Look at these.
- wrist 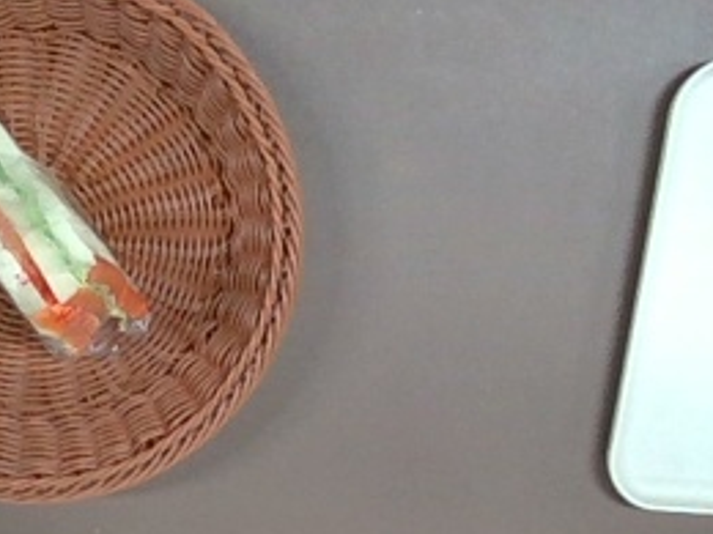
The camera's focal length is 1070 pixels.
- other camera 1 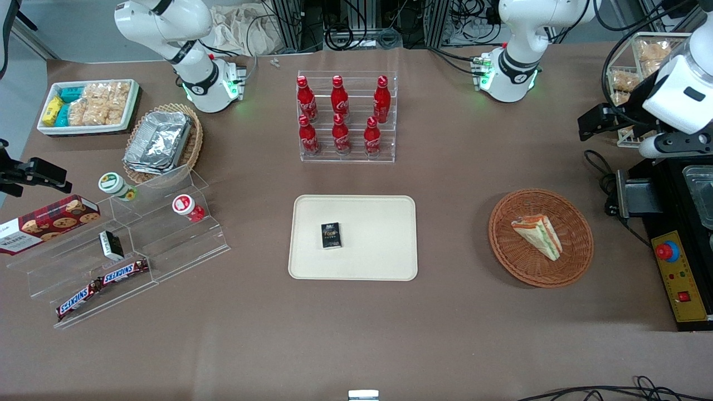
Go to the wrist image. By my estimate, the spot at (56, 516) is 24.5 in from the camera.
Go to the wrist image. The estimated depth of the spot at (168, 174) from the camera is 23.5 in.
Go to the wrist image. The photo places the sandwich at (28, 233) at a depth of 19.7 in.
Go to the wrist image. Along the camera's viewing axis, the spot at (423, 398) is 25.7 in out.
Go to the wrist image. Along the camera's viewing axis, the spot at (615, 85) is 25.6 in out.
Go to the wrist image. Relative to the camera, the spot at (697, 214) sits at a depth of 26.1 in.
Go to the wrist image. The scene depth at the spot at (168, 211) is 23.7 in.
